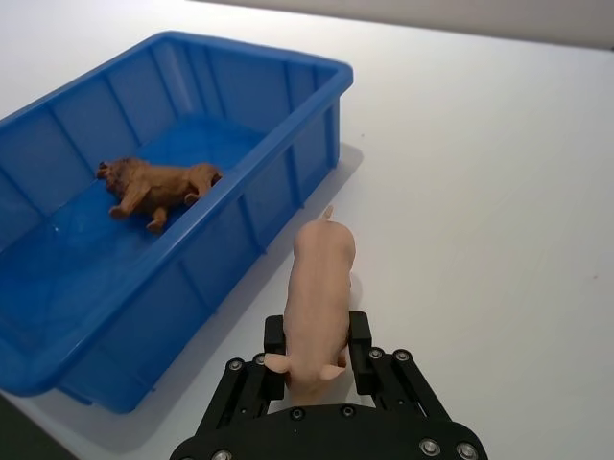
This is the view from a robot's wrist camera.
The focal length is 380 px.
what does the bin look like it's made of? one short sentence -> It looks like it's made of plastic.
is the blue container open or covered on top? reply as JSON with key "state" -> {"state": "open"}
what is distance of pixel x=226, y=80 to the camera
Tell me briefly. -> 0.305 m, roughly.
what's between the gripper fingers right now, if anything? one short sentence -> A pink toy pig is between the gripper fingers.
